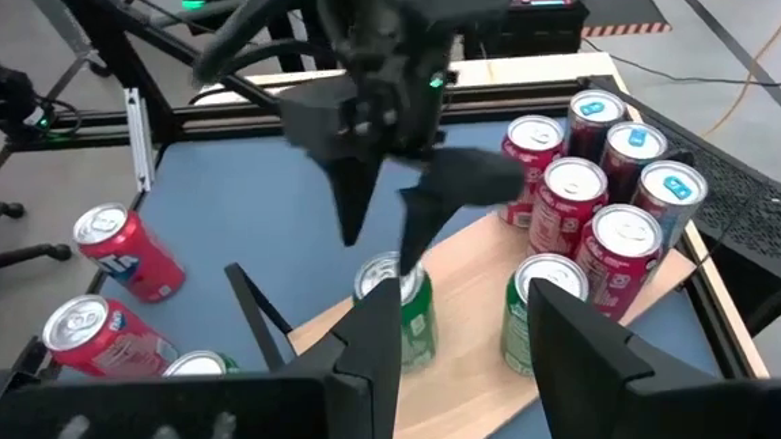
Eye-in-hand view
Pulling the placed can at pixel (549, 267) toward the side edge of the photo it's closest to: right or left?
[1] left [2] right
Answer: [2] right
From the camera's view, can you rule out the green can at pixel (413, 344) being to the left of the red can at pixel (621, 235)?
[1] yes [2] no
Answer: [2] no
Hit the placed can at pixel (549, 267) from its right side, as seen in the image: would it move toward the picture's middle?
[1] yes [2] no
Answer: [1] yes
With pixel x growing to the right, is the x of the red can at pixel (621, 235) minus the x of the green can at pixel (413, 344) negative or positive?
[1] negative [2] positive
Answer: [2] positive
